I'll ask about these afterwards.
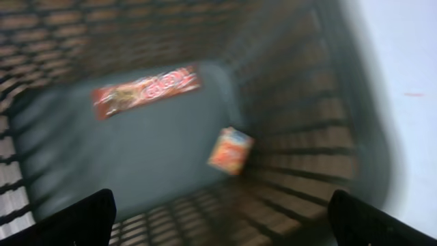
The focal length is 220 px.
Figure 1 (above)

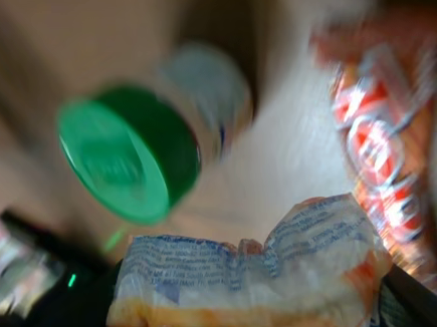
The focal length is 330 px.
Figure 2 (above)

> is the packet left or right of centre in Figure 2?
right
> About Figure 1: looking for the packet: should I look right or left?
left
